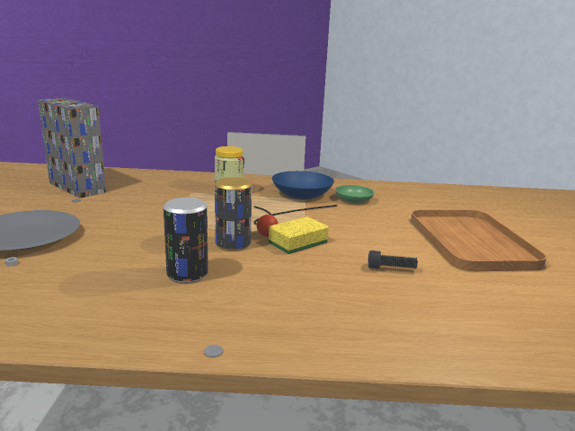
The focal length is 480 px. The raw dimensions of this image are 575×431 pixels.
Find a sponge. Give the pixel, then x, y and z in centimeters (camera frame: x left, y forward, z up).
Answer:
(297, 234), at (-1.9, 86.1, -3.5)

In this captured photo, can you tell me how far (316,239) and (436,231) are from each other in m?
0.272

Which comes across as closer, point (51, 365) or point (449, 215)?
point (51, 365)

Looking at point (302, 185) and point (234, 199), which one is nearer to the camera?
point (234, 199)

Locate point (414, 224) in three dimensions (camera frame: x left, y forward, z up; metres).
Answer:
(-0.272, 1.019, -0.018)

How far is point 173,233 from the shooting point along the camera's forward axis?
2.345ft

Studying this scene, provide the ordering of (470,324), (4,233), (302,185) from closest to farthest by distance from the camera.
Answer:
1. (470,324)
2. (4,233)
3. (302,185)

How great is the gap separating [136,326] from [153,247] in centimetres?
25.2

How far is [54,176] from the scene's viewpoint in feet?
3.785

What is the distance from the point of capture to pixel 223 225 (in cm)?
84.6

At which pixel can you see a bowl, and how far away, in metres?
(303,182), 1.229 metres

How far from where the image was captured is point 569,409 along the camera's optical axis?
1.831ft

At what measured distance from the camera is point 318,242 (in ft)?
2.957

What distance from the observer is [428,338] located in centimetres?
63.7

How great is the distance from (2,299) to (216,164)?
559 millimetres

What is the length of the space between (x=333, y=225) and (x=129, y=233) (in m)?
0.410

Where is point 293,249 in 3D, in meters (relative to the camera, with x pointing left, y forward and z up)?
(-0.011, 0.864, -0.061)

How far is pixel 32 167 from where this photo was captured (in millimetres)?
1309

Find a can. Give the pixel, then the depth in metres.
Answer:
(233, 213), 0.834 metres

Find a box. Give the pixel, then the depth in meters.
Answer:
(73,145), 1.049 meters

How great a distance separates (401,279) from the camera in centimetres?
78.9
